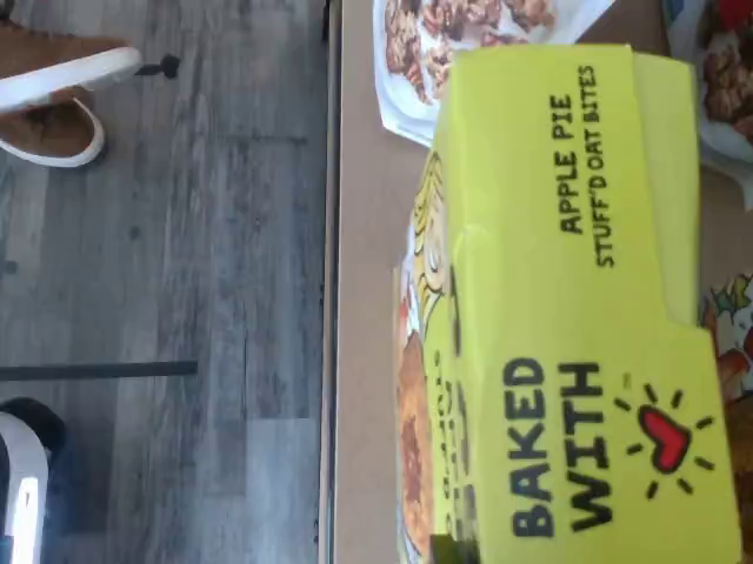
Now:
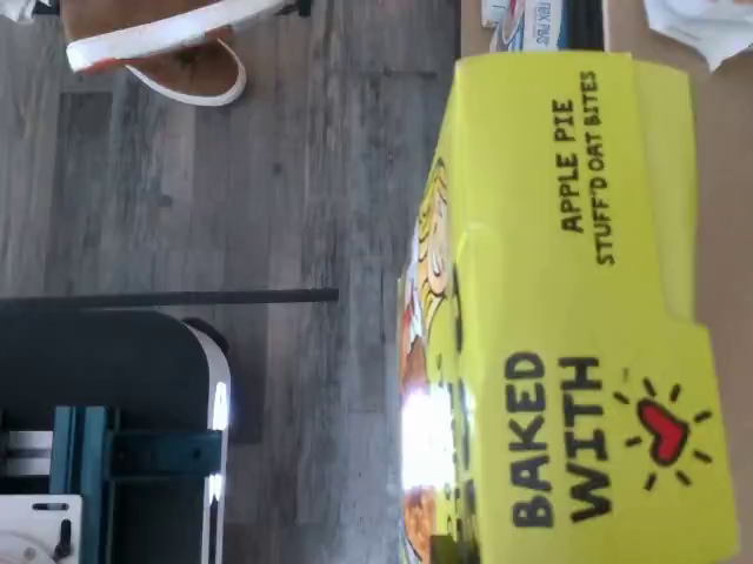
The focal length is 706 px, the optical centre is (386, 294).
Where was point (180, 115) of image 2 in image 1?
[32, 177]
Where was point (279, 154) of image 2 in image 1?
[138, 218]
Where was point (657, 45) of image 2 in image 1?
[394, 142]
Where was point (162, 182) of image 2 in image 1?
[8, 247]
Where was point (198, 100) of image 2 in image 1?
[50, 161]
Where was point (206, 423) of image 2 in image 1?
[3, 527]
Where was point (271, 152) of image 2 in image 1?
[129, 215]
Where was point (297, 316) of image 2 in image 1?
[151, 391]
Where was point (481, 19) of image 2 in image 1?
hidden
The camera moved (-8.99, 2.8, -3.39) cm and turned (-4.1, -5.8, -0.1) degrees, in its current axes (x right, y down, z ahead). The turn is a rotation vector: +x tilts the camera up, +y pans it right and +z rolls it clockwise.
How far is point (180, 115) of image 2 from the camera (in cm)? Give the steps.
In image 1: (32, 177)
Lens distortion: small
Corrected for the turn = (32, 177) rotated by (4.1, 5.8, 0.1) degrees = (113, 130)
Disparity in x = 113 - 180 = -67 px
Pixels from centre = 113 - 386 = -273 px
Depth = (focal length * move right - pixels from centre * move ahead) / disparity = (706 * (-8.99) - (-273) * (-3.39)) / (-67) = (-6346.94 - 925.47) / (-67) = -7272.41 / (-67) = 108.5 cm
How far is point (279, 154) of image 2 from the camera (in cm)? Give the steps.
In image 1: (138, 218)
Lens distortion: small
Corrected for the turn = (138, 218) rotated by (4.1, 5.8, 0.1) degrees = (214, 169)
Disparity in x = 214 - 279 = -65 px
Pixels from centre = 214 - 386 = -172 px
Depth = (focal length * move right - pixels from centre * move ahead) / disparity = (706 * (-8.99) - (-172) * (-3.39)) / (-65) = (-6346.94 - 583.08) / (-65) = -6930.02 / (-65) = 106.6 cm
